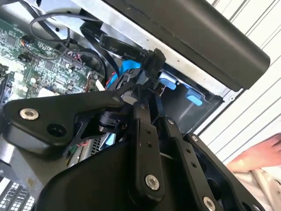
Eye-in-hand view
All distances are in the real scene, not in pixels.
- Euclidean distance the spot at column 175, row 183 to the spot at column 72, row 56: 0.252 metres
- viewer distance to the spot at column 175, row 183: 0.079 metres
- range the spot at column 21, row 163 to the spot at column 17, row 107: 0.022 metres
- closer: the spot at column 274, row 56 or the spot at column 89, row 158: The spot at column 89, row 158
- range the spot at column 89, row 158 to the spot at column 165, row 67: 0.106 metres
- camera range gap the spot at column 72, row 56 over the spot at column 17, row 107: 0.201 metres
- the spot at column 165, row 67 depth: 0.151 metres
